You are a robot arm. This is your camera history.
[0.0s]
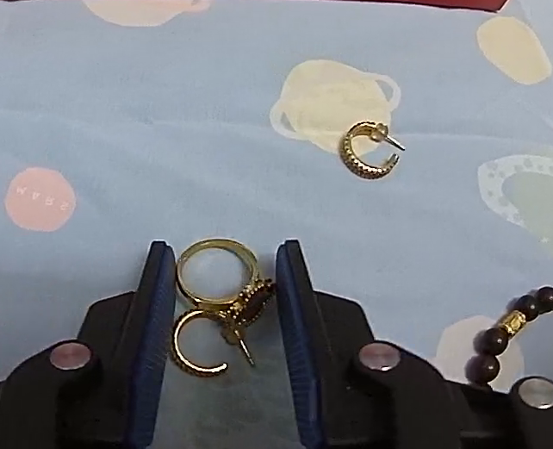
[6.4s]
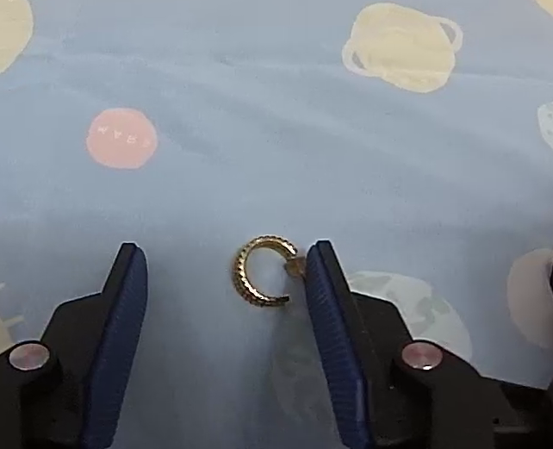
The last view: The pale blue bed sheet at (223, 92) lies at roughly 15cm from the camera.
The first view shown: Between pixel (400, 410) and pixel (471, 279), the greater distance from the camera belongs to pixel (471, 279).
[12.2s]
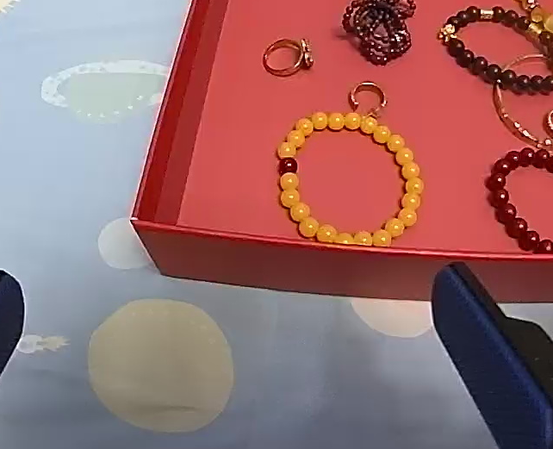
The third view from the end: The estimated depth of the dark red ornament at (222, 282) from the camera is 13cm.
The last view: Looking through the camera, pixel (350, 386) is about 18cm away.
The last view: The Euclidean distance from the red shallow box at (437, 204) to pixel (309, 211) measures 5cm.
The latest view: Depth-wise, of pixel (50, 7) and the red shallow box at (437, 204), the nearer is the red shallow box at (437, 204).
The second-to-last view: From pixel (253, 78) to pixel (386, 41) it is 5cm.
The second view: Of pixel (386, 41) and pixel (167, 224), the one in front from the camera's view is pixel (167, 224).
